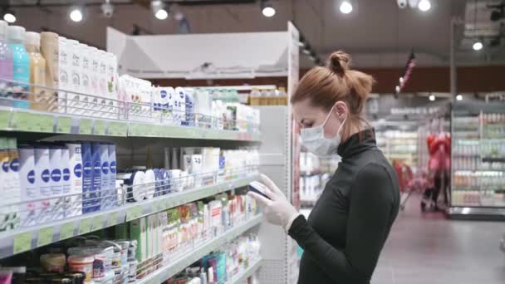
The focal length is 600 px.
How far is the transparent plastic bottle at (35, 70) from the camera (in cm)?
204.5
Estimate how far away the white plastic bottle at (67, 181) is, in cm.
213.5
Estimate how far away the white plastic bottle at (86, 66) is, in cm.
240.2
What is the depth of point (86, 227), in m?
2.121
